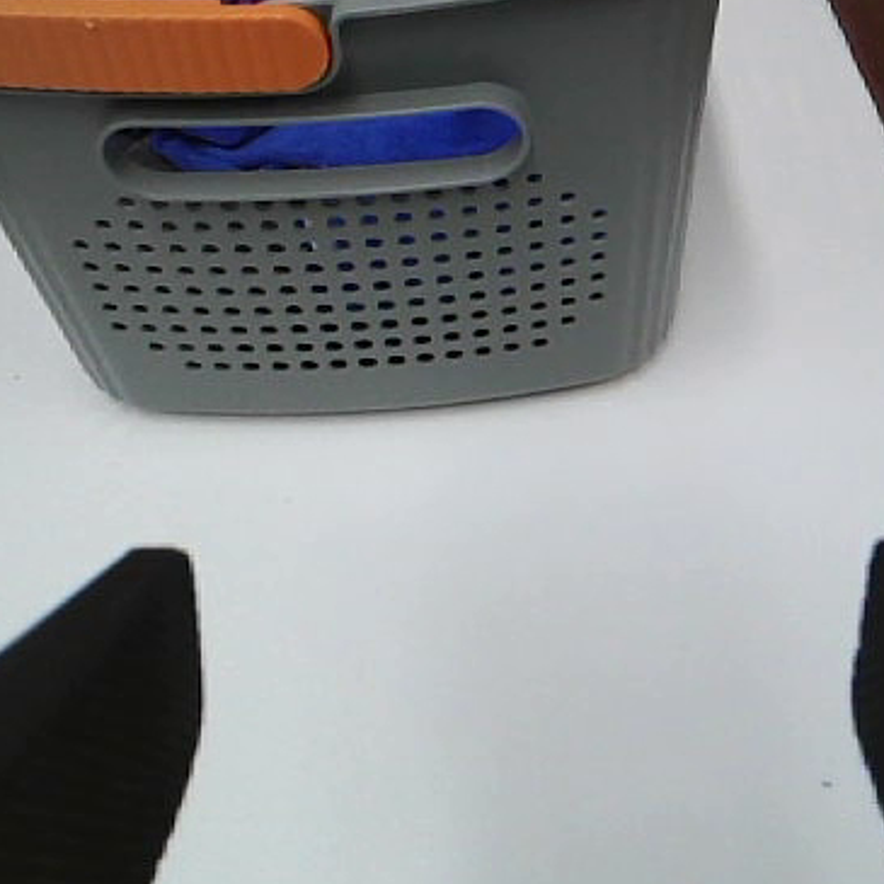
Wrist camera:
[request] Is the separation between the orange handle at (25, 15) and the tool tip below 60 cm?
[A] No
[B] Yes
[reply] [B]
